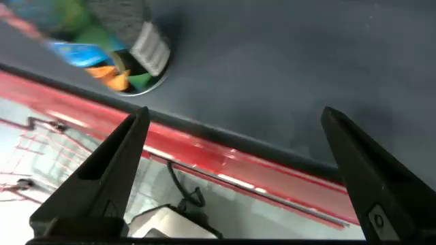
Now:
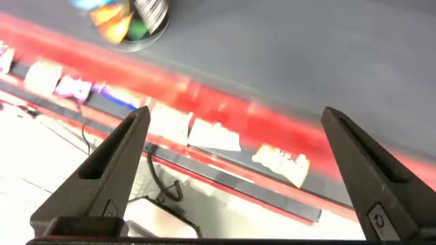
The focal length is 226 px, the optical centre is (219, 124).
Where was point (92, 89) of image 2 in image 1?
hidden
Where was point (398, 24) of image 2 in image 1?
[416, 32]
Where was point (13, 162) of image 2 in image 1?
[46, 175]
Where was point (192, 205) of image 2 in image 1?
[214, 210]
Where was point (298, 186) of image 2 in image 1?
hidden
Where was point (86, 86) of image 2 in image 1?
hidden
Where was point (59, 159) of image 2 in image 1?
hidden
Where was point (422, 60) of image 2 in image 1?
out of view
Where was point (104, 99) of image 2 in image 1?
hidden
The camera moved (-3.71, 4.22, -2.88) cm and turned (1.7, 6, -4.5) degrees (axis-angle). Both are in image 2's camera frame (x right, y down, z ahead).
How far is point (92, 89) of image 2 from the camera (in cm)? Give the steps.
In image 1: hidden, so can't triangulate
Depth ≈ 68.4 cm
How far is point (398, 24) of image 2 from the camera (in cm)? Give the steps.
In image 1: (416, 32)
Lens distortion: small
With the camera's turn undone = (416, 32) rotated by (-1.7, -6, 4.5) degrees = (382, 60)
Disparity in y = 60 - 24 = 36 px
Pixels from centre = 60 - 124 = -64 px
Depth = (focal length · move down - pixels from centre · move ahead) / disparity = (226 · 4.22 - (-64) · (-2.88)) / 36 = (953.72 - 184.32) / 36 = 769.4 / 36 = 21.4 cm
